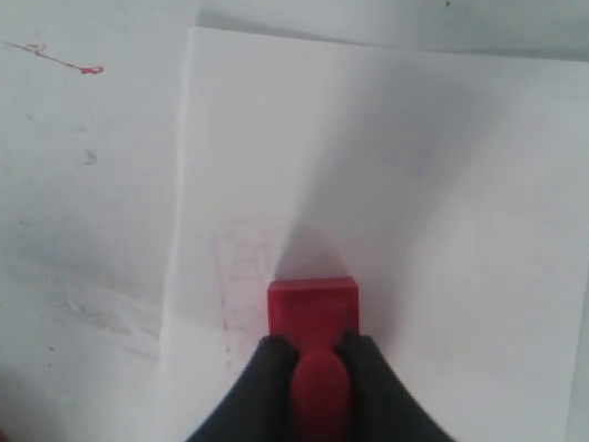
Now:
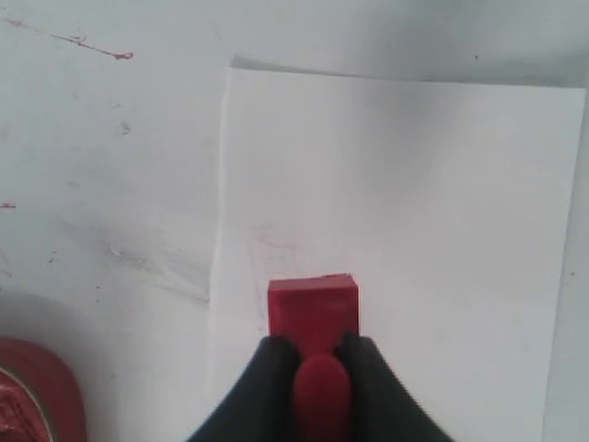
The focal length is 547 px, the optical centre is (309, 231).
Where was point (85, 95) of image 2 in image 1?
[42, 115]
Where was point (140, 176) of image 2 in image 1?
[108, 216]
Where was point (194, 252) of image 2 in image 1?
[170, 308]
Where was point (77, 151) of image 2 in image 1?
[30, 184]
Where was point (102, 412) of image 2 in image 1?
out of view
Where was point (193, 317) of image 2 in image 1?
[166, 387]
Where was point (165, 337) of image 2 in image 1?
[132, 411]
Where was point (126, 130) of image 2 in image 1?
[91, 160]
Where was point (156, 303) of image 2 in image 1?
[122, 369]
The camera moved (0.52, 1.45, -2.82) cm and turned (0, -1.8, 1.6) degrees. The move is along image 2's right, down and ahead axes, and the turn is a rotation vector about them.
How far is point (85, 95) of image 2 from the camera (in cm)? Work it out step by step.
Same point in image 1: (42, 115)
Lens distortion: small
Without the rotation = (42, 115) rotated by (0, 1.8, -1.6) degrees = (60, 124)
Shift in y = 124 − 95 = 29 px
Pixels from centre = 124 − 231 = -107 px
Depth = (focal length × move down − pixels from centre × move ahead) / shift = (547 × 1.45 − (-107) × (-2.82)) / 29 = (793.15 − 301.74) / 29 = 491.41 / 29 = 16.9 cm
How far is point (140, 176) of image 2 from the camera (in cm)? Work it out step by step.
Same point in image 1: (108, 216)
Lens distortion: small
Without the rotation = (108, 216) rotated by (0, 1.8, -1.6) degrees = (127, 221)
Shift in y = 221 − 176 = 45 px
Pixels from centre = 221 − 231 = -10 px
Depth = (focal length × move down − pixels from centre × move ahead) / shift = (547 × 1.45 − (-10) × (-2.82)) / 45 = (793.15 − 28.2) / 45 = 764.95 / 45 = 17.0 cm
